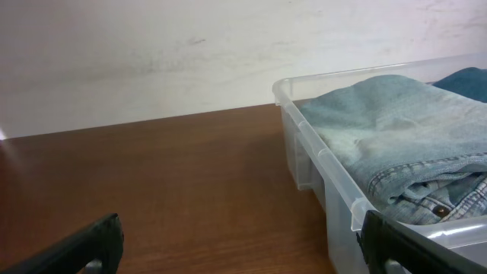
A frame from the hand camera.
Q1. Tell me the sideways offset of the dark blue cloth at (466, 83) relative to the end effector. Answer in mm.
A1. 309 mm to the right.

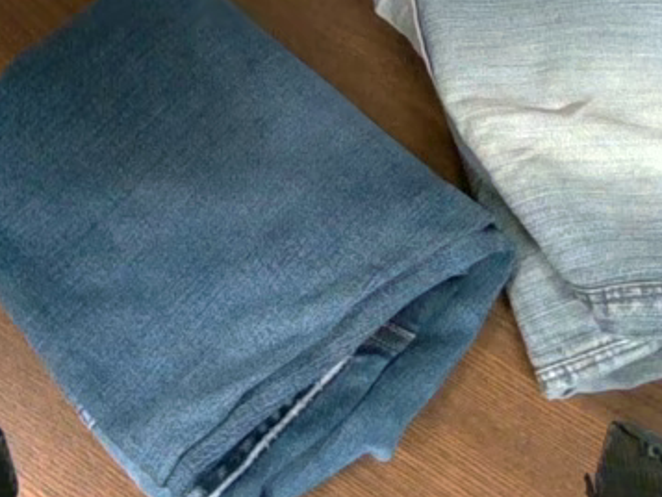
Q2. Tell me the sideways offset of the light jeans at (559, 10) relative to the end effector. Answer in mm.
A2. 123 mm to the right.

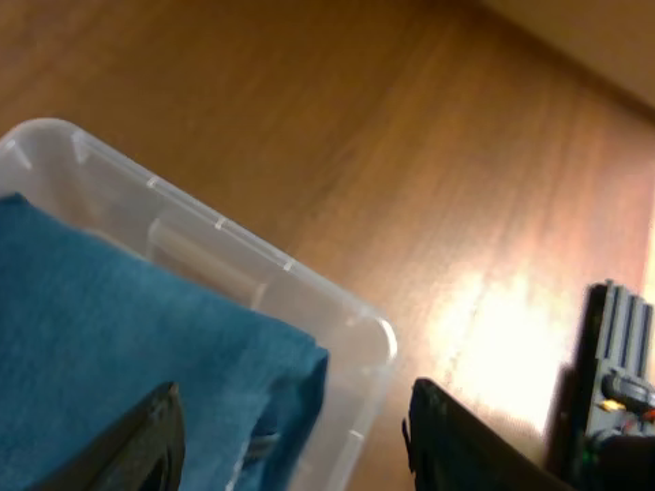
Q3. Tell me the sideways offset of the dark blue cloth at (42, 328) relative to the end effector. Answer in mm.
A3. 143 mm to the left.

